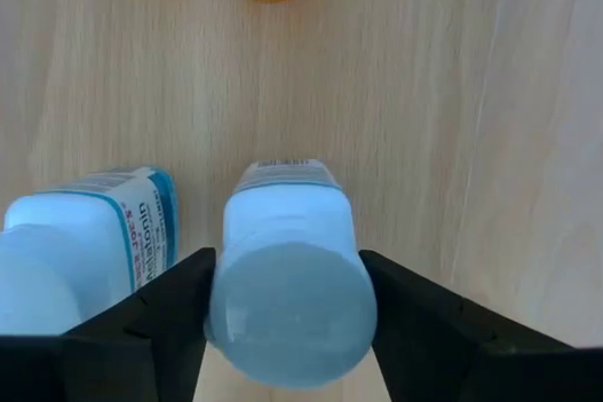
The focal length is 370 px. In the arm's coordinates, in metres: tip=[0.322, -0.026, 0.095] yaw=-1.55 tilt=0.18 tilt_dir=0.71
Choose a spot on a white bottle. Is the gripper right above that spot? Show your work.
White bottle: pixel (291, 258)
Going straight down, the gripper lands at: (287, 268)
Error right in the picture ≈ 0.001 m
Error up in the picture ≈ 0.013 m
Picture right, in the arm's axes = (cos(yaw), sin(yaw)) = (cos(-1.55), sin(-1.55)) = (0.021, -1.000)
Picture up, in the arm's axes = (-sin(yaw), cos(yaw)) = (1.000, 0.021)
Move = error right × picture right + error up × picture up = 0.001 × (0.021, -1.000) + 0.013 × (1.000, 0.021) = (0.013, -0.001) m
Target = tip + move = (0.322, -0.026) + (0.013, -0.001) = (0.335, -0.027) m
Length of the move = √(0.013² + (-0.001)²) = 0.013 m
Lined up (within 0.02 m)? 0.013 < 0.02, so yes
